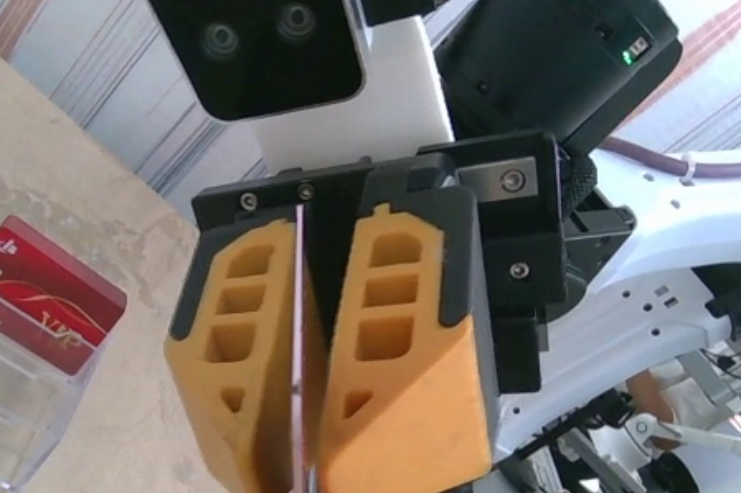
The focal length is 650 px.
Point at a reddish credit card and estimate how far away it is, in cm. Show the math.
Location: (25, 286)
Opposite edges: (11, 338), (70, 256)
Span in the image = sqrt((70 - 11)**2 + (338 - 256)**2) = 101 px
Actual span ~ 6.0 cm
Depth = focal length * actual span / span in the image = 650 * 6.0 / 101 = 38.6 cm
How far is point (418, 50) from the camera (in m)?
0.148
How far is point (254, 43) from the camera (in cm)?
14.4
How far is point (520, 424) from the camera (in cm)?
48.2
